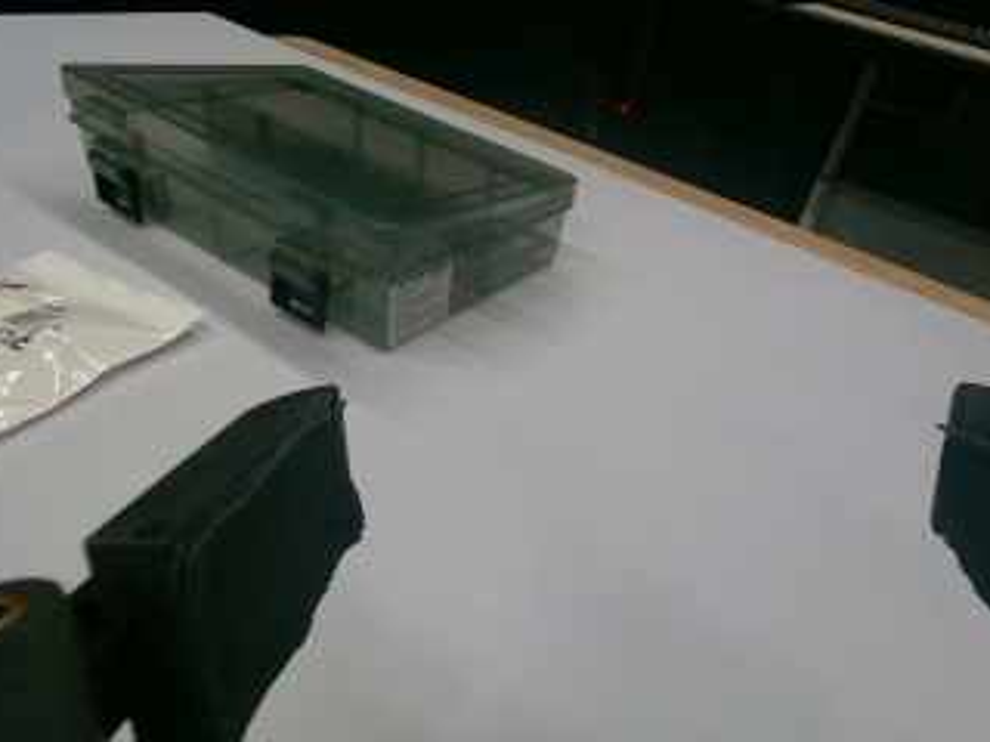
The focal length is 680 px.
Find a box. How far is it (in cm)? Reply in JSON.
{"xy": [314, 193], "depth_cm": 24.3}
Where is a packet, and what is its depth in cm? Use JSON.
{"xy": [26, 347], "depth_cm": 22.6}
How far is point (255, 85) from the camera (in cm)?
36.6
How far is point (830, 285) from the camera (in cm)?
40.9
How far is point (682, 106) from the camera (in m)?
1.817
